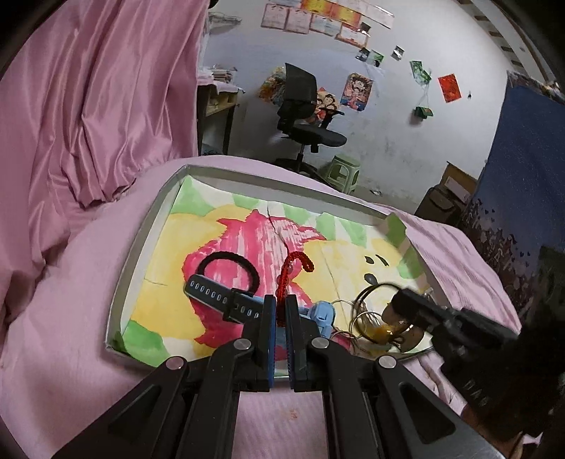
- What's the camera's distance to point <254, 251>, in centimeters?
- Roughly 22.3 cm.
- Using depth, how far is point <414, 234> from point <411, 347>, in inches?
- They're about 13.9 in apart.
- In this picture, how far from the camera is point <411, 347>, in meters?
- About 0.152 m from the camera.
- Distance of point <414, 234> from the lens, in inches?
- It's roughly 16.8 in from the lens.
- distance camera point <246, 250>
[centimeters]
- The depth is 22.1 cm.
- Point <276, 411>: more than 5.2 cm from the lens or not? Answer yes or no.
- Yes
